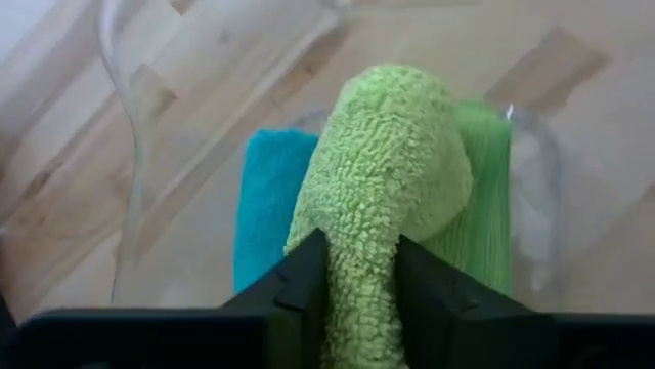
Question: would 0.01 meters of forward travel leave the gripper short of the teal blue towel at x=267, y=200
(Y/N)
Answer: Y

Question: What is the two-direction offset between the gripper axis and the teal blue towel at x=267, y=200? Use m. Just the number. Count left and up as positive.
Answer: +0.035, +0.006

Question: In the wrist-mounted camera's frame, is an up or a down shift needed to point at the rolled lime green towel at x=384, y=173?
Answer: up

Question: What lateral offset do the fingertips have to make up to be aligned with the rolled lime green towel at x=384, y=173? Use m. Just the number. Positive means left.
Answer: -0.005

